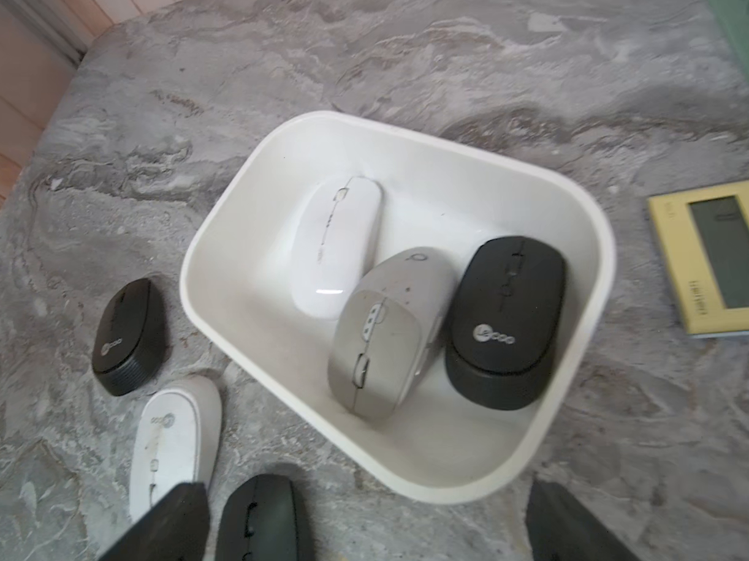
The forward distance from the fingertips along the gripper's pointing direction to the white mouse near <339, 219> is 22 centimeters.
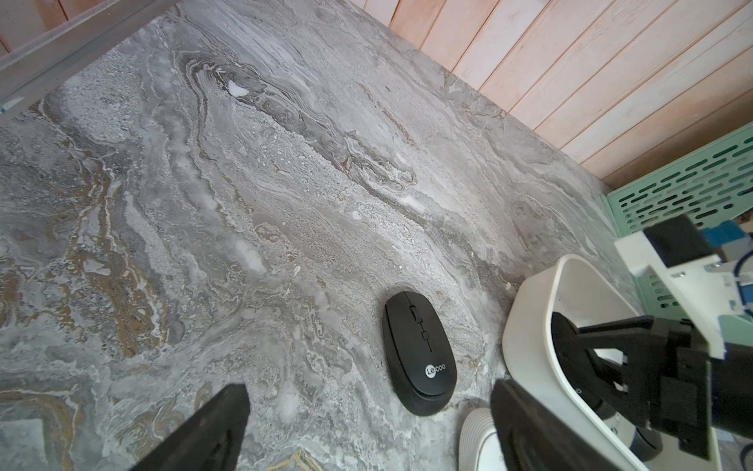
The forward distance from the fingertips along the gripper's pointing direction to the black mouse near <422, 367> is 8 centimeters.
